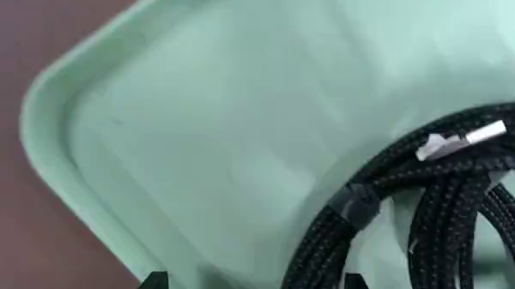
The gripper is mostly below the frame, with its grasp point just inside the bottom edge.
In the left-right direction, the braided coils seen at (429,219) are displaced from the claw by 0.079 m right.
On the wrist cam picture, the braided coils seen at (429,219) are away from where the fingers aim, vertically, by 0.029 m up.
